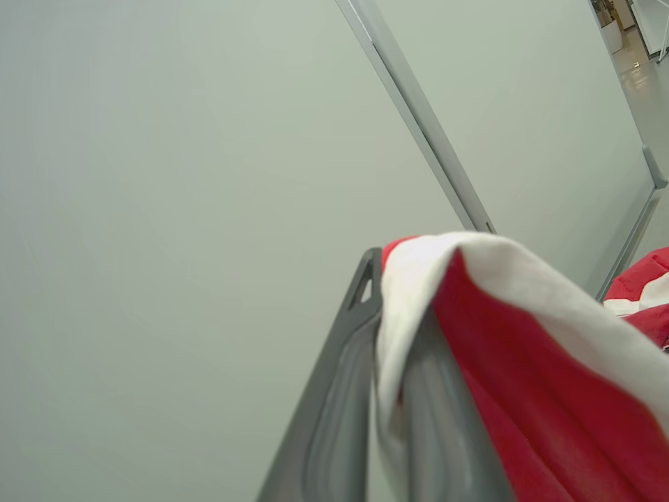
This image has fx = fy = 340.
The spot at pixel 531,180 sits 812 mm from the camera.
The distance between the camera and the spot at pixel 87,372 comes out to 411 mm.
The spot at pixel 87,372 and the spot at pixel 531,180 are 942 mm apart.
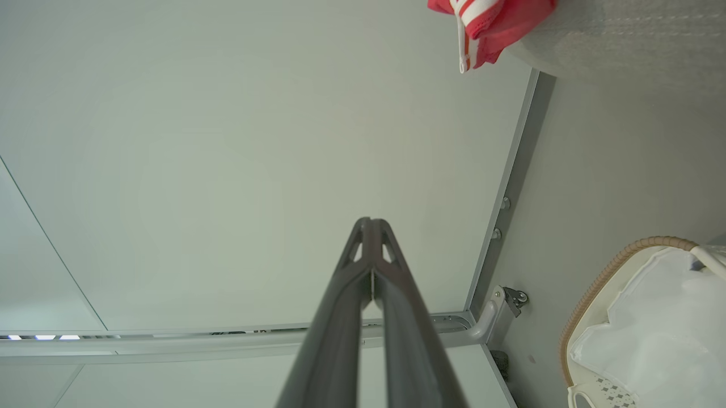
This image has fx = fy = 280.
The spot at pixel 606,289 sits 386 mm from the camera.
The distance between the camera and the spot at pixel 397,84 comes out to 602 mm.
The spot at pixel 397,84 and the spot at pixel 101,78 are 585 mm apart.
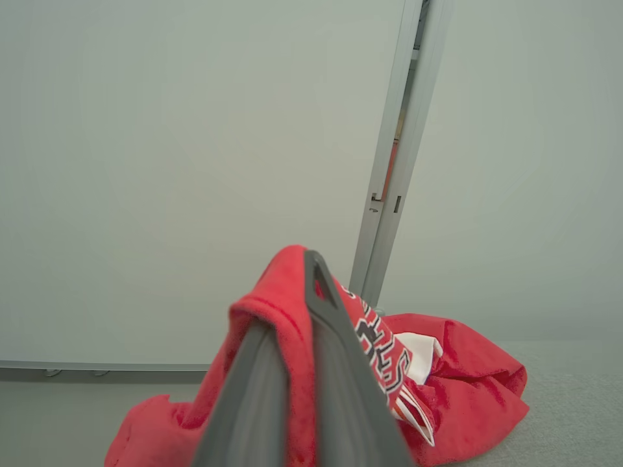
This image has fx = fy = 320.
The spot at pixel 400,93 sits 605 mm from the camera.
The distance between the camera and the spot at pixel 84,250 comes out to 591 mm.
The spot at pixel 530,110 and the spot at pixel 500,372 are 543 mm apart.
